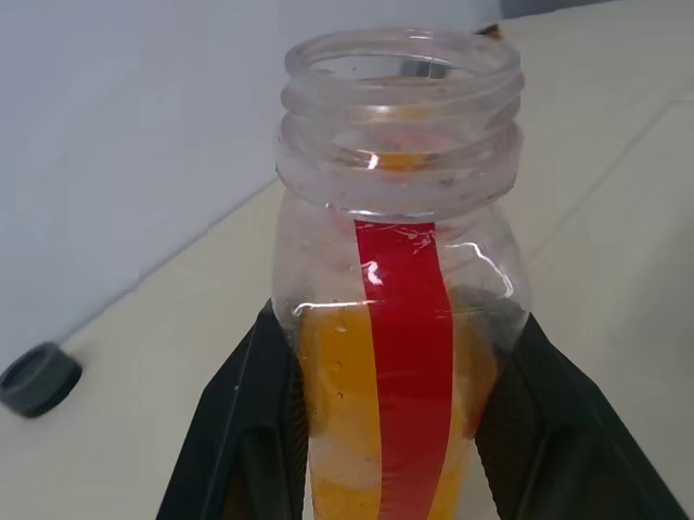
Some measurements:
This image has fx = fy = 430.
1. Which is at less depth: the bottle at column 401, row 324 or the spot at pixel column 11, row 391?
The bottle at column 401, row 324
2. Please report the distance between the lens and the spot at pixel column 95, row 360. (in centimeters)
38.3cm
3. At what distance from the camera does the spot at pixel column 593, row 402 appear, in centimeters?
6.4cm
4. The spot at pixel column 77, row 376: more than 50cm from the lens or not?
No
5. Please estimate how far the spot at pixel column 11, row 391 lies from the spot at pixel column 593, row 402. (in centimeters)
43.1cm
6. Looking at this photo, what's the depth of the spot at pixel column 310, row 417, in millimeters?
71mm
